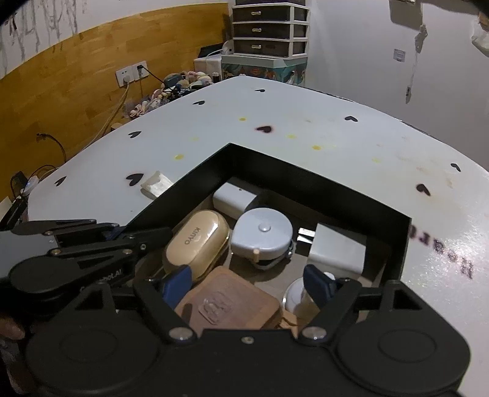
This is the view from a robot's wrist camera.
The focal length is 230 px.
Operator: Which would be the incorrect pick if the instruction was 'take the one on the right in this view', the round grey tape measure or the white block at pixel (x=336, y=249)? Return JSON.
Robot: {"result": "the round grey tape measure"}
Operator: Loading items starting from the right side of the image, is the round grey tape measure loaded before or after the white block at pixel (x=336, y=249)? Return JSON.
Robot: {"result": "after"}
